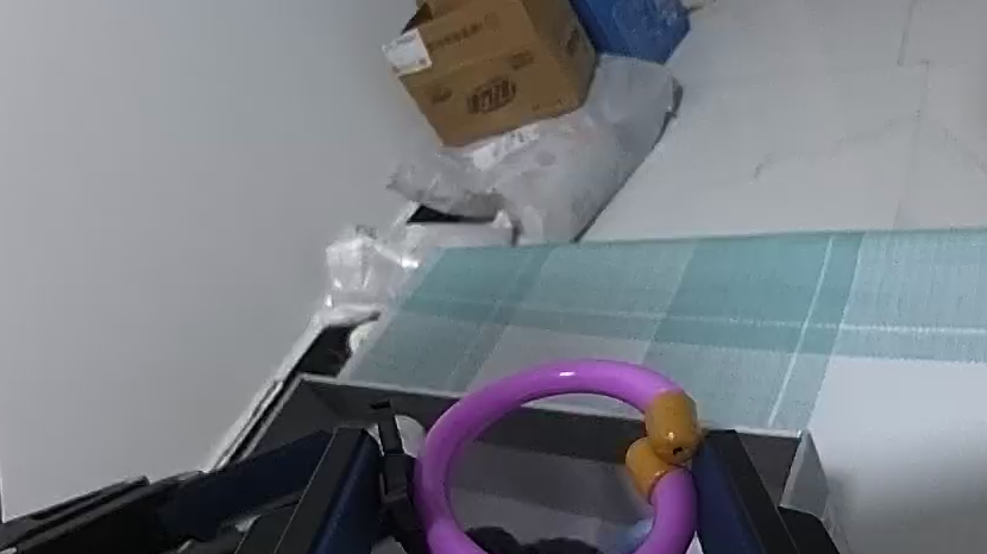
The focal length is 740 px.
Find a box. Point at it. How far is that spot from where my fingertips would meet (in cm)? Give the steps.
Where the fingertips would meet: at (545, 457), depth ≈ 12.9 cm
Box: at (491, 54), depth ≈ 105.7 cm
Ahead = object depth − fingertip depth = 105.7 − 12.9 = 92.8 cm
Right of the fingertips ≈ -7.2 cm
Down from the fingertips ≈ -33.4 cm
Distance = √(ahead² + right² + down²) = √(92.8² + (-7.2)² + (-33.4)²) = 98.9 cm
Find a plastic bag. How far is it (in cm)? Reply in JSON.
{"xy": [551, 172], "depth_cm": 103.3}
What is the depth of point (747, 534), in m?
0.084
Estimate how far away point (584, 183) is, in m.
1.051
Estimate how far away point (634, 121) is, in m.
1.110
